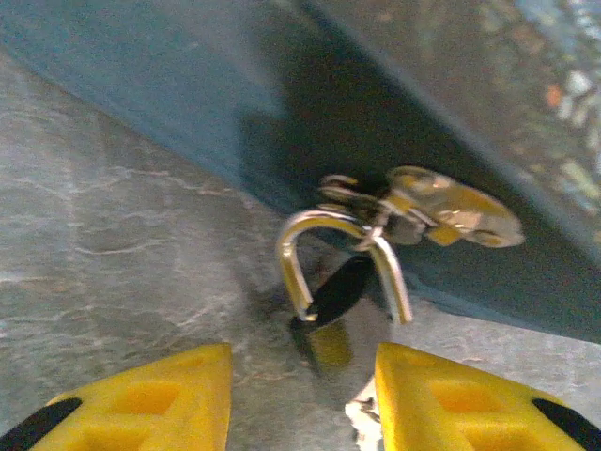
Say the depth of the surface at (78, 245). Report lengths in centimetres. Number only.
8.6
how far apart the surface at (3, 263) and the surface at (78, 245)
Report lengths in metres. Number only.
0.014
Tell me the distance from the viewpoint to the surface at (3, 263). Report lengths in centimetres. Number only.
7.9
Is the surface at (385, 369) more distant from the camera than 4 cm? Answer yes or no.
yes
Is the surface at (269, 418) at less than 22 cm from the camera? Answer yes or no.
yes
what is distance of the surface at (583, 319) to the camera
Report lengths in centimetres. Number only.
7.3
